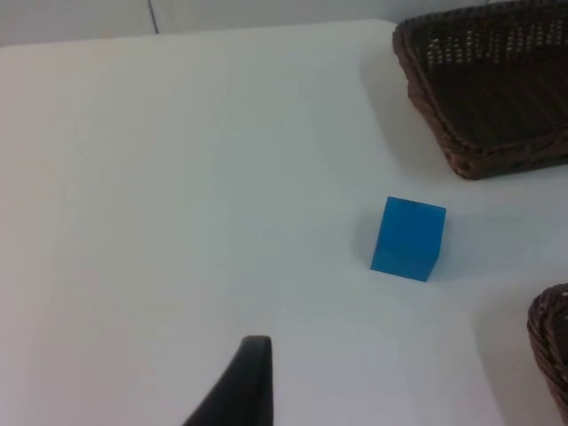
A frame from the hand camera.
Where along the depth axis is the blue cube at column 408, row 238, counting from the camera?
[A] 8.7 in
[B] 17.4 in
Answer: B
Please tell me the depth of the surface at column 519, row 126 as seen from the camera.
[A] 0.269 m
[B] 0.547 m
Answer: B
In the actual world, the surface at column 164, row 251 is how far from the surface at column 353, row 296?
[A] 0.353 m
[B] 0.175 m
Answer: B
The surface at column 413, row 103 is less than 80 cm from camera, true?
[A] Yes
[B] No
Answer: A
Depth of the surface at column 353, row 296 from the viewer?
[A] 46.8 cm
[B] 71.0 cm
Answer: A
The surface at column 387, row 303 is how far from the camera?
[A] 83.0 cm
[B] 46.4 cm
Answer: B
